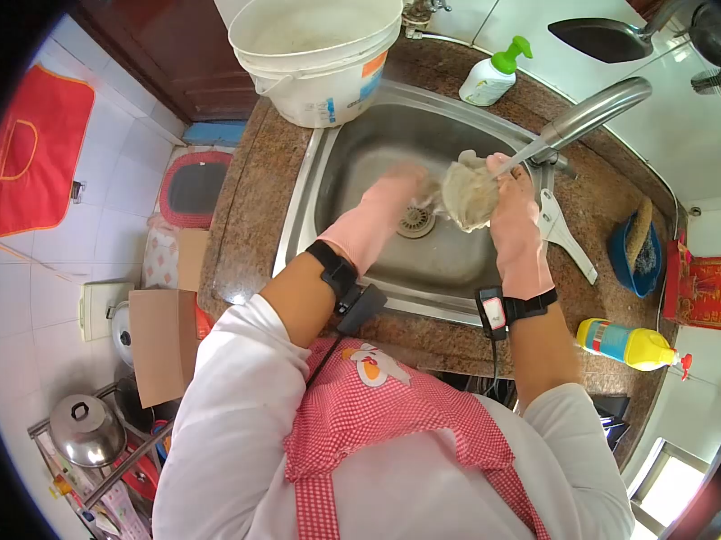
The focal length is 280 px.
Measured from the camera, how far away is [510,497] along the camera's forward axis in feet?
0.422

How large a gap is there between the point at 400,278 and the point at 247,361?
0.448 metres

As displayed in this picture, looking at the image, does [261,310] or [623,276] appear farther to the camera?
[623,276]

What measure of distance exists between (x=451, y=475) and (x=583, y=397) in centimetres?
19.7

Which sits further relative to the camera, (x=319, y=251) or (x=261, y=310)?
(x=319, y=251)

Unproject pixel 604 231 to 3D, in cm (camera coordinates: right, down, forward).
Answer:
(53.5, -9.6, 42.8)

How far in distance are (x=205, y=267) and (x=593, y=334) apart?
702 mm

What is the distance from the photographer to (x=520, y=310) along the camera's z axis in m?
0.291

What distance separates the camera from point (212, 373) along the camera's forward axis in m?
0.187

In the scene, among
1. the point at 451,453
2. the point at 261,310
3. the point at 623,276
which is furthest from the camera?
the point at 623,276

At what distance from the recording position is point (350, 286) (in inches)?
12.15

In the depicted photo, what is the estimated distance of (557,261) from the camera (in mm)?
424

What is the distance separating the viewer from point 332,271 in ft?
0.963

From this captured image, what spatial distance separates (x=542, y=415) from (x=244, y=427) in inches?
11.40

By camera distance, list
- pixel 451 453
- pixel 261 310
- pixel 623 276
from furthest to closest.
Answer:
1. pixel 623 276
2. pixel 261 310
3. pixel 451 453

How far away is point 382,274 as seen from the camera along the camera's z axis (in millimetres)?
619

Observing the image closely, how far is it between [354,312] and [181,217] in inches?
55.11

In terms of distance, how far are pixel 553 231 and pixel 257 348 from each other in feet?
1.644

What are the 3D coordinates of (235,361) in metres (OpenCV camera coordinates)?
(-0.103, 0.072, 0.198)

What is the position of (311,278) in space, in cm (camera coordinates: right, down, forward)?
(-5.2, 0.8, 28.5)

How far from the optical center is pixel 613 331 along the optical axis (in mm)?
319

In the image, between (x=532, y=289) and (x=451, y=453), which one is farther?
(x=532, y=289)

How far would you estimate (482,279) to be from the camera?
53.9 centimetres
